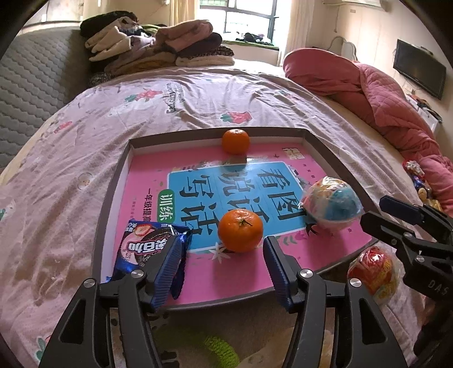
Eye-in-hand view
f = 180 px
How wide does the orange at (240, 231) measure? I'd estimate 3.8 cm.
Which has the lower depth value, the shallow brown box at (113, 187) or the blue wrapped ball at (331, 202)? That's the blue wrapped ball.
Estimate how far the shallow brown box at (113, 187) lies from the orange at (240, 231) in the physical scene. My estimate is 14.6 cm.
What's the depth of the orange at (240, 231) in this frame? About 13.5 cm.
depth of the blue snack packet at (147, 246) Its depth is about 12.3 cm.
